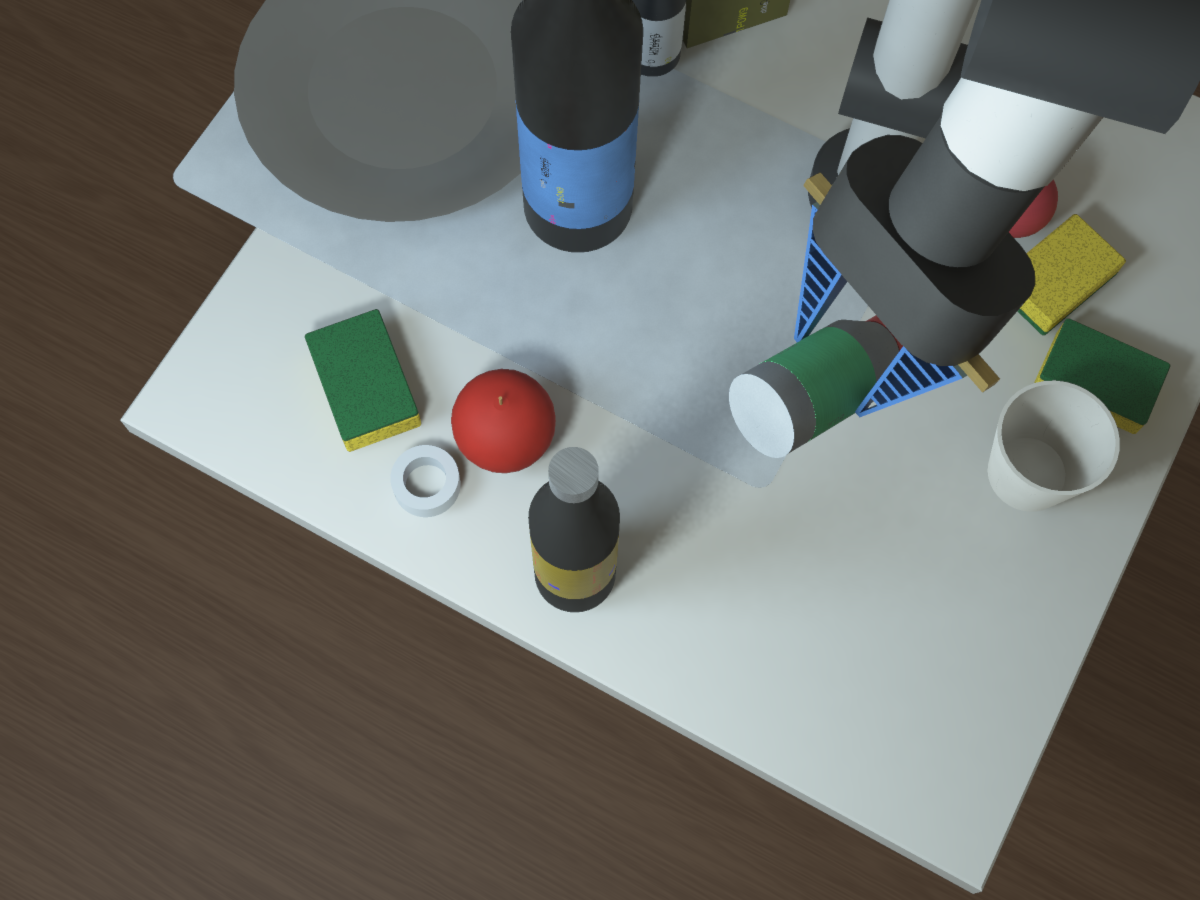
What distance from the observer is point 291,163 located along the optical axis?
1.218m

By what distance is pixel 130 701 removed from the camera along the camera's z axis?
182.5cm

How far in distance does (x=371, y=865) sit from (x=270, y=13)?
0.981m

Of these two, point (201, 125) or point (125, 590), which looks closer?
point (125, 590)

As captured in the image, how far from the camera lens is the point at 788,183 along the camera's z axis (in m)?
1.234

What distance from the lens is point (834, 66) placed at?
50.13 inches

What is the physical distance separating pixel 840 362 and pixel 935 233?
0.124m

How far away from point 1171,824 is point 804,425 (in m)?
1.285

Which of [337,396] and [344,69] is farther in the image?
[344,69]

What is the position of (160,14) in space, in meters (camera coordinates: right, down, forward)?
(-0.622, -0.616, 2.155)

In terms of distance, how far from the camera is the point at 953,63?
1.042m

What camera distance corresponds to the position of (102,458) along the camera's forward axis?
1.929m

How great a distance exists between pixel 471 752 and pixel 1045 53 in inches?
55.33

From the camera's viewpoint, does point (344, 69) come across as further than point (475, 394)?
Yes

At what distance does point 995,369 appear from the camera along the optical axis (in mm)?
1181

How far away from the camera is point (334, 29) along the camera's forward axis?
127.4cm

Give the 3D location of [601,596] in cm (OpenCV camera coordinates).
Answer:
(0.1, 10.5, 109.6)
